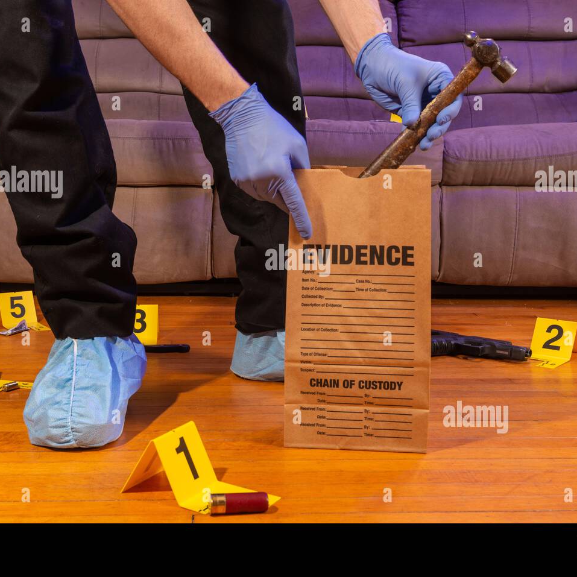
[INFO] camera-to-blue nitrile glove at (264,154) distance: 1.26 meters
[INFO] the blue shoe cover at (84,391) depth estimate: 1.33 meters
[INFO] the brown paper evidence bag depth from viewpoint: 1.28 meters
